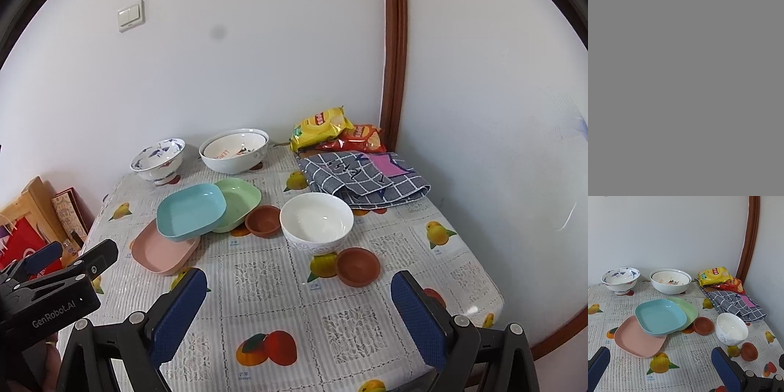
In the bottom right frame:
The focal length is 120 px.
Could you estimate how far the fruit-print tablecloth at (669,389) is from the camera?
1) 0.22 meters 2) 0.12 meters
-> 1
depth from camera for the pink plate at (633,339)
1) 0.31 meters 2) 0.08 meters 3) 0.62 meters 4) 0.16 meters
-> 1
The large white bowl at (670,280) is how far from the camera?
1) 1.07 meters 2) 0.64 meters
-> 2
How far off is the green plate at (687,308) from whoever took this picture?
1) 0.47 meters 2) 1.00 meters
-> 1
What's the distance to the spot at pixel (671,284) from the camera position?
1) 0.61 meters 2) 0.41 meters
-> 1
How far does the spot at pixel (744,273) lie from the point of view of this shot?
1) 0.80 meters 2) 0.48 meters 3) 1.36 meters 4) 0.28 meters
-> 1
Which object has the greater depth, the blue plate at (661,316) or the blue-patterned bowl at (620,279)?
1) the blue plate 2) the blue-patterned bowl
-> 2
